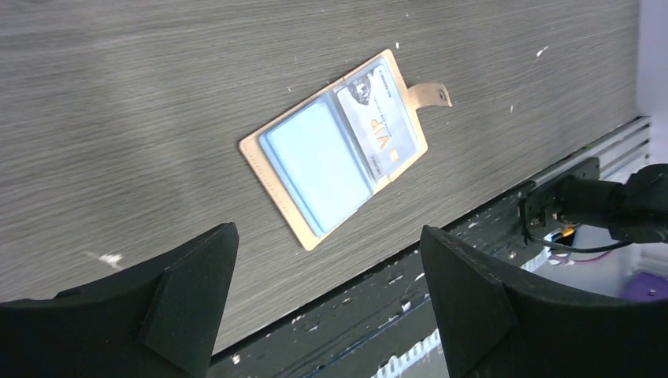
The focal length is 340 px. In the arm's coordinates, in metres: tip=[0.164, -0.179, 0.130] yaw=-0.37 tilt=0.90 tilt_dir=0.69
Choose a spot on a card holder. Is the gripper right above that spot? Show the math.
Card holder: pixel (325, 155)
Going straight down, the gripper lands at: (242, 198)
Offset right in the picture ~ 0.066 m
Offset up in the picture ~ 0.031 m
Picture right, in the arm's axes = (cos(yaw), sin(yaw)) = (cos(-0.37), sin(-0.37)) = (0.932, -0.362)
Picture up, in the arm's axes = (-sin(yaw), cos(yaw)) = (0.362, 0.932)
Move = offset right * picture right + offset up * picture up = 0.066 * (0.932, -0.362) + 0.031 * (0.362, 0.932) = (0.073, 0.005) m
New position = tip + move = (0.164, -0.179) + (0.073, 0.005) = (0.237, -0.174) m
Distance to move = sqrt(0.073**2 + 0.005**2) = 0.073 m
Lined up (within 0.02 m)? 0.073 >= 0.02, so no
